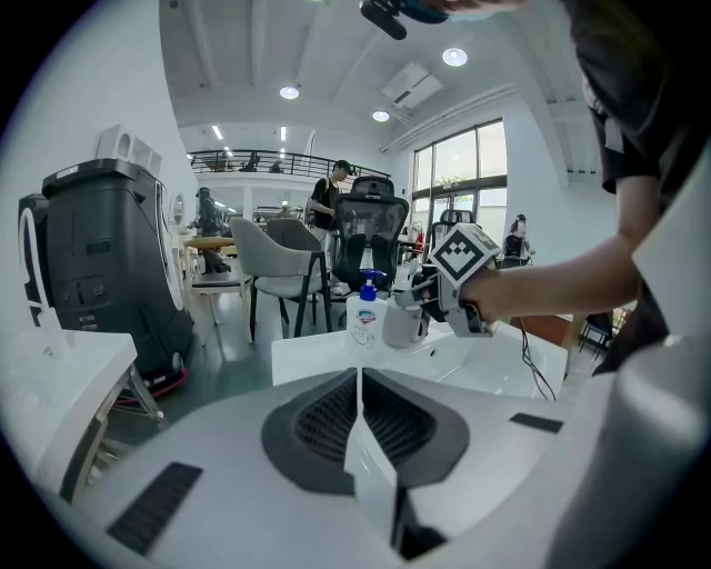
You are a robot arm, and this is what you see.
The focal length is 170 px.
Query: what depth is the cup at
I need it in cm. Not visible? Then just say 'absent'.
Result: 33.4
